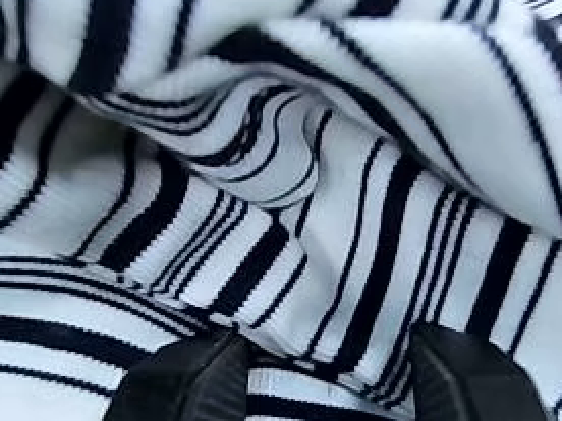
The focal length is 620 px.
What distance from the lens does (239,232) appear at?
0.335ft

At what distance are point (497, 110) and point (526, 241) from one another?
0.023 metres

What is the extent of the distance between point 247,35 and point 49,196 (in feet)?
0.148

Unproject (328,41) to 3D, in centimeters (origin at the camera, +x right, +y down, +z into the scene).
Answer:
(0.6, -1.9, 7.5)

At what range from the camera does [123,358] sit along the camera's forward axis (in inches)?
3.87

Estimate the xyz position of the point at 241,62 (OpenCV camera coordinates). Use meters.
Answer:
(-0.004, -0.017, 0.076)

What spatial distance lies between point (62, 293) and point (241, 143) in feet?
0.132

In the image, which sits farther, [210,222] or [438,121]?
[210,222]

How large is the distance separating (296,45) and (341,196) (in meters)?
0.029

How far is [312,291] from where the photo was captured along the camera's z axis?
0.099m

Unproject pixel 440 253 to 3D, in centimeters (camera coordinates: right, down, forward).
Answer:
(2.5, 0.7, 9.4)

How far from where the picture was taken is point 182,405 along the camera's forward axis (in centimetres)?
7.0

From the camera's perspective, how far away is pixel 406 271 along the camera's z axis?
95 mm

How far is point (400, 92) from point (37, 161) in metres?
0.054

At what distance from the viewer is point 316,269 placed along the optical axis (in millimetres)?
100

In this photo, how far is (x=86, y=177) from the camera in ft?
0.332

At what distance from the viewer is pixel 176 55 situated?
0.240 feet

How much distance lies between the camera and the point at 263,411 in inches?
3.74

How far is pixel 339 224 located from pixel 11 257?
56mm

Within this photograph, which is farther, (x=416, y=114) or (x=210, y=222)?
(x=210, y=222)
